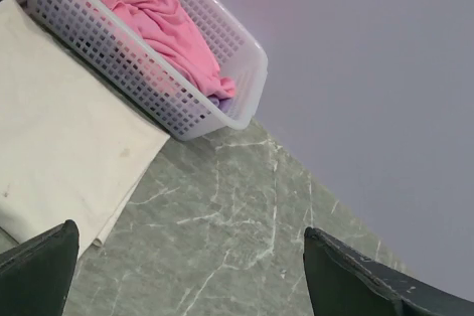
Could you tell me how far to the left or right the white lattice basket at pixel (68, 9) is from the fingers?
left: 15.9 centimeters
